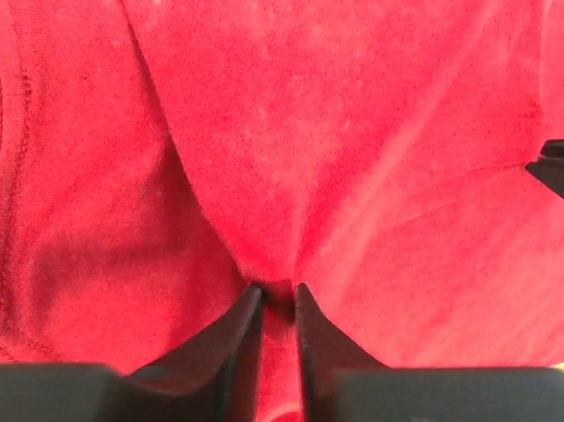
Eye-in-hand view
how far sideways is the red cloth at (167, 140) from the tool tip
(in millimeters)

Left: 39mm

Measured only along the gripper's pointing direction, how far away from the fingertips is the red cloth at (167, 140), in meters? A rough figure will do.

0.04m

